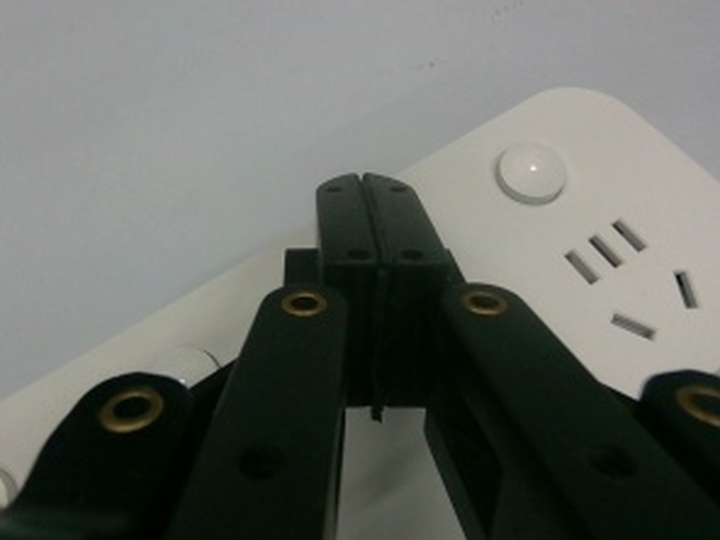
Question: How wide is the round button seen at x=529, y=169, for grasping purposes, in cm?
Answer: 1.5

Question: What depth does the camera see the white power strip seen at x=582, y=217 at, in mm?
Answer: 114

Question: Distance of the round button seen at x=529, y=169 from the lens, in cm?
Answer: 11.8

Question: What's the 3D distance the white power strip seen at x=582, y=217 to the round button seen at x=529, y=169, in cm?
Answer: 1.6

